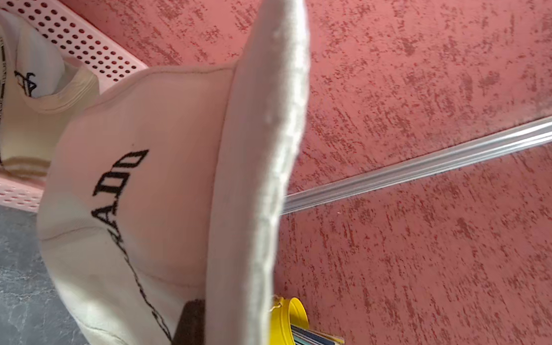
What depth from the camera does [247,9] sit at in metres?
0.47

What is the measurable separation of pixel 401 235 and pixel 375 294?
137mm

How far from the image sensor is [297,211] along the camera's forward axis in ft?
3.25

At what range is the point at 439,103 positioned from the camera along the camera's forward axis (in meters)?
0.71

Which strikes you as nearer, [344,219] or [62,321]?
[62,321]

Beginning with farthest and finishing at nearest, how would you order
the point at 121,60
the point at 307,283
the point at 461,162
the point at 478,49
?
the point at 307,283 → the point at 461,162 → the point at 478,49 → the point at 121,60

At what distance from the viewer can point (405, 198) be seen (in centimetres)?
88.0

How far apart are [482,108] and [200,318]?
78.3 centimetres

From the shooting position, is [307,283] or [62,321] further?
[307,283]

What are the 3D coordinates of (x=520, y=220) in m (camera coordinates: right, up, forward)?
(0.460, -0.078, 0.774)

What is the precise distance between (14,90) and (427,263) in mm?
811

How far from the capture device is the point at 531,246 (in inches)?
29.59

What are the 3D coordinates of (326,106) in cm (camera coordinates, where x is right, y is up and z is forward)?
(9.3, 12.4, 68.4)

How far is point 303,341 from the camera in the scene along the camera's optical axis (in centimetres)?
70.8

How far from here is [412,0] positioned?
0.50 m

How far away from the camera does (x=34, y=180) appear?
0.38 m

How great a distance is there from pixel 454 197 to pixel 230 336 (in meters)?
0.86

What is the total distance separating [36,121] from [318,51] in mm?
433

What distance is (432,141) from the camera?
0.82 m

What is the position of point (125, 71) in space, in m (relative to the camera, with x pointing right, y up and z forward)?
(-0.255, 0.160, 0.521)

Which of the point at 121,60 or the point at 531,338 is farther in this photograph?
the point at 531,338

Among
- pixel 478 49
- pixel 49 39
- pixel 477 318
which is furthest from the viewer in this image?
pixel 477 318

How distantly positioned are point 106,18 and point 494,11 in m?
0.58
